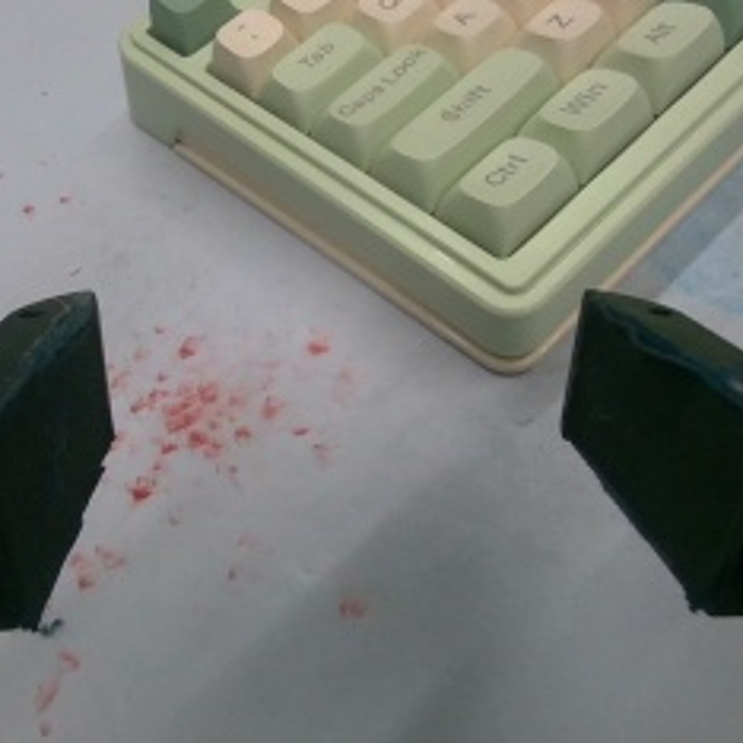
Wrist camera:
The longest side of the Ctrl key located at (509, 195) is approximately 2.3 cm.
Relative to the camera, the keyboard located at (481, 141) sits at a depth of 13.9 cm.
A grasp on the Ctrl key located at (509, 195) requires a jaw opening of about 1.6 cm.
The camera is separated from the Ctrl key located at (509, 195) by 12.8 cm.
